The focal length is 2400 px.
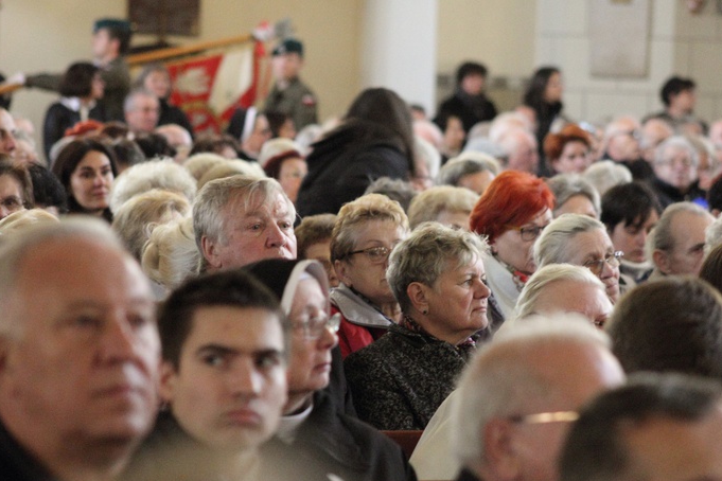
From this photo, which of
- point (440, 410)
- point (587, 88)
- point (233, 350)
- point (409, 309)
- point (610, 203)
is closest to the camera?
point (233, 350)

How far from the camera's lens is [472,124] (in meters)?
23.9

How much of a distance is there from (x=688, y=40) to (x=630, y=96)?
0.97 meters

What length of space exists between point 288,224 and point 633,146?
37.0 feet

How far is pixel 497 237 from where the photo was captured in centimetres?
1014

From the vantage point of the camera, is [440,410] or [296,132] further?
[296,132]

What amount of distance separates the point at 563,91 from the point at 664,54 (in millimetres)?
1320

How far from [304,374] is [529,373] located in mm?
1432

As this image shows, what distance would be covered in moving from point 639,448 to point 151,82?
16779mm

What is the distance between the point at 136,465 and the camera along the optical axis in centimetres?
427

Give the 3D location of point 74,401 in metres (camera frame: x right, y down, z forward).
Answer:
(-0.43, 0.24, 3.62)

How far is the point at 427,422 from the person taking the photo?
7339 millimetres

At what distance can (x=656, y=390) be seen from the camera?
3.44 m

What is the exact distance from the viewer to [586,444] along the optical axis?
3396 mm

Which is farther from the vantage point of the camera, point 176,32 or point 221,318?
point 176,32

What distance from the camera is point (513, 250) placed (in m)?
10.1

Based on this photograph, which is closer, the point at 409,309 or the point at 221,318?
the point at 221,318

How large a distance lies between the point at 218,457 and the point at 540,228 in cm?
587

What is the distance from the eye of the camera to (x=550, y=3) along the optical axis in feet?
87.9

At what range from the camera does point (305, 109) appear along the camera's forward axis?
23.2 meters

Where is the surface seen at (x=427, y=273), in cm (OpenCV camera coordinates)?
(22, 11, 791)

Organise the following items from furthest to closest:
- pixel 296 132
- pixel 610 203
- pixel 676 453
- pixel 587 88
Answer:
pixel 587 88
pixel 296 132
pixel 610 203
pixel 676 453

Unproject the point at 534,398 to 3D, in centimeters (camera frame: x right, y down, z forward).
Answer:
(29, 27, 403)
